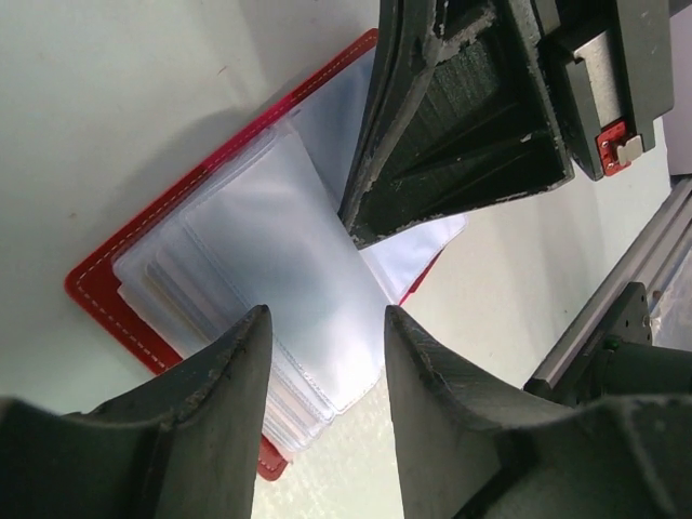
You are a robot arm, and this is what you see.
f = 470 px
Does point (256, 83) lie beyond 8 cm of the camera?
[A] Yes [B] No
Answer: [A] Yes
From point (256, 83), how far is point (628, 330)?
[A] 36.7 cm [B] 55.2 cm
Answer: [A] 36.7 cm
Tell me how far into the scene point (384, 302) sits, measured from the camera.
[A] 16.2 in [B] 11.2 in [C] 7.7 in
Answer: [C] 7.7 in
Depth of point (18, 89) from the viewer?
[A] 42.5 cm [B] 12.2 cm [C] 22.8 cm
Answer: [B] 12.2 cm
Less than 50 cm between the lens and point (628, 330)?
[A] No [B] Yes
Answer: [B] Yes
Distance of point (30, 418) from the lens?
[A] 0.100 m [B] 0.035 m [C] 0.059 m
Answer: [B] 0.035 m
